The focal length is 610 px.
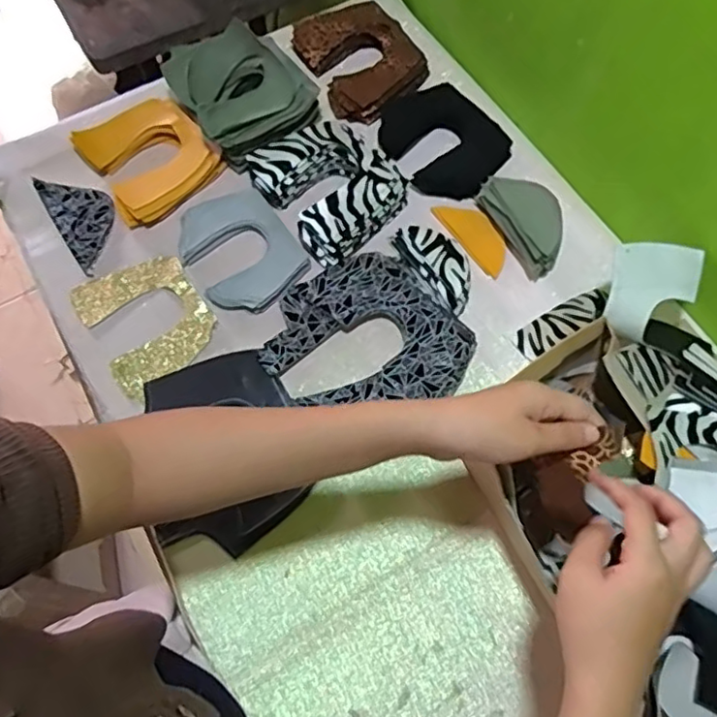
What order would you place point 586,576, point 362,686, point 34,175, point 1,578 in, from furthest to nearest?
point 34,175
point 362,686
point 586,576
point 1,578

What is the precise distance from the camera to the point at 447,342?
625 mm

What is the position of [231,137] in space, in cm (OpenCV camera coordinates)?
(-14.7, -25.6, 71.0)

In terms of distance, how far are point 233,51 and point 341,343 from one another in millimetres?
388

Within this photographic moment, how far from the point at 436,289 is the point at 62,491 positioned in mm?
451

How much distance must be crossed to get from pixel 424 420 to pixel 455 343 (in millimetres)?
251

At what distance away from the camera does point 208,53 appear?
0.744 m

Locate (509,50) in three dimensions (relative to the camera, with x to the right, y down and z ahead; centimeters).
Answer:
(17.8, -36.4, 72.5)

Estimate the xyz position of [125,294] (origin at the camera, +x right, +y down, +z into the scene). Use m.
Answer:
(-0.264, -0.073, 0.695)

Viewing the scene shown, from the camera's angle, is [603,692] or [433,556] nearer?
[603,692]

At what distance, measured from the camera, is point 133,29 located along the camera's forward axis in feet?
2.891

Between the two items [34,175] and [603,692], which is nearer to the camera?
[603,692]

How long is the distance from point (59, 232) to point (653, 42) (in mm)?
653

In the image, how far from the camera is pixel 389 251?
70.7cm

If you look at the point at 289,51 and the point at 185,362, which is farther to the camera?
the point at 289,51

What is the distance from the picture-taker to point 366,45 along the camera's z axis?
81.6cm

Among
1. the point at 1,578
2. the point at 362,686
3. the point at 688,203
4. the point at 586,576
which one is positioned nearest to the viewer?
the point at 1,578

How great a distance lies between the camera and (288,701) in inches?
20.62

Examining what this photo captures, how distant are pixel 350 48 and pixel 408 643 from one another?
71.8cm

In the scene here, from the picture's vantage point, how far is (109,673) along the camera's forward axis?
311 mm

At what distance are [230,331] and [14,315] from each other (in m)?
1.061

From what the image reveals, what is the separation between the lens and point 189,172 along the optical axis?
73.3cm

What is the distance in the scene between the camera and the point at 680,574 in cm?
35.6
